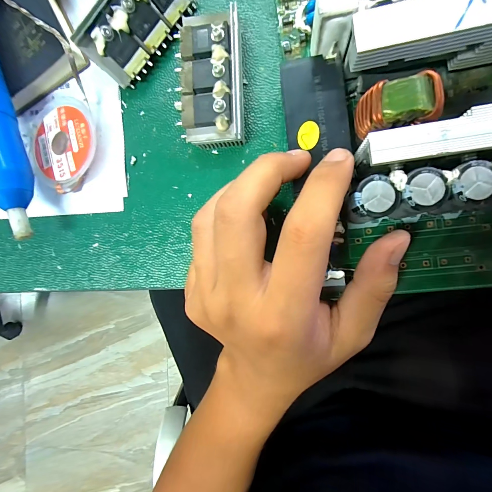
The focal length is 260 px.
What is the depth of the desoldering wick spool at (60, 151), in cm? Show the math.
Opposite edges: (64, 97), (64, 194)
True span ≈ 5.8 cm
Span in pixels = 194 - 97 = 97 px
Depth = focal length · true span / span in pixels = 260 · 5.8 / 97 = 15.5 cm
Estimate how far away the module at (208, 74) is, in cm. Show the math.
Opposite edges: (208, 14), (213, 146)
True span ≈ 7.3 cm
Span in pixels = √((213 - 208)² + (146 - 14)²) = 132 px
Depth = focal length · true span / span in pixels = 260 · 7.3 / 132 = 14.4 cm
